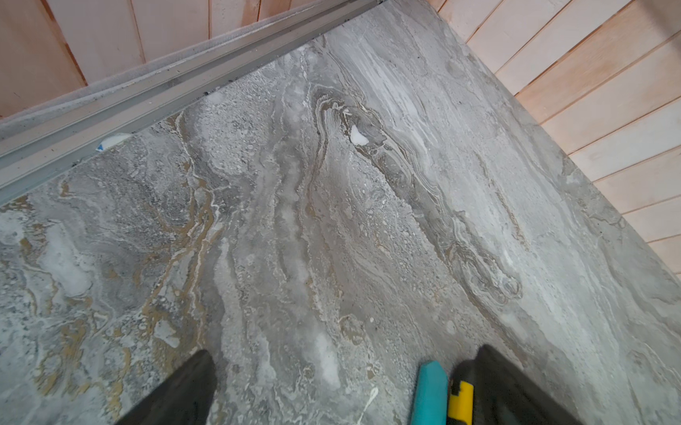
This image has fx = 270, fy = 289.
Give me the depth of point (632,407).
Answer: 28.8 centimetres
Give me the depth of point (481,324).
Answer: 24.3 centimetres
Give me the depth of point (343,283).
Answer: 20.4 centimetres
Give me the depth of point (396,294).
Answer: 21.8 centimetres
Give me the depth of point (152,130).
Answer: 18.6 centimetres
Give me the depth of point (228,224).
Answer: 18.5 centimetres
